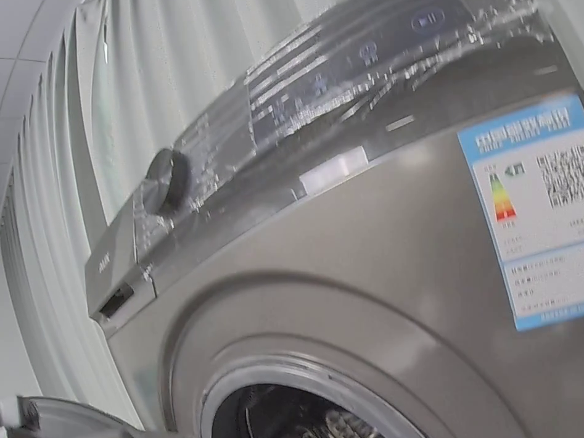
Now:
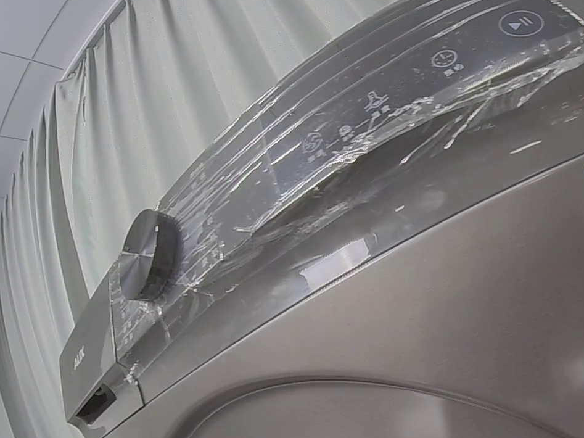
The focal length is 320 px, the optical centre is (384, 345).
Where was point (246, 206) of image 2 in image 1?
[234, 152]
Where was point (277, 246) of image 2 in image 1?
[253, 181]
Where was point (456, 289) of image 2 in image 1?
[360, 217]
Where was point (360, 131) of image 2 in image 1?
[307, 104]
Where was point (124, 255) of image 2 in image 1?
[146, 181]
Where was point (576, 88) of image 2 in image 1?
[462, 72]
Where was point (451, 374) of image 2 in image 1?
[355, 276]
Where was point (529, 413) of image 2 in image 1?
[406, 309]
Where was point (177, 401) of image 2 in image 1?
[181, 292]
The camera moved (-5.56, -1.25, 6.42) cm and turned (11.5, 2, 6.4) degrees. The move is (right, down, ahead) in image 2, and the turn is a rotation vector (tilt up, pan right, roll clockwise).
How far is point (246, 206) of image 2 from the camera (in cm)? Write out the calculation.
In image 1: (234, 152)
Lens distortion: too large to triangulate
Depth by eye ≈ 14.5 cm
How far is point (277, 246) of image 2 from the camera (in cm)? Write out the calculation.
In image 1: (253, 181)
Lens distortion: too large to triangulate
Depth by eye ≈ 14.6 cm
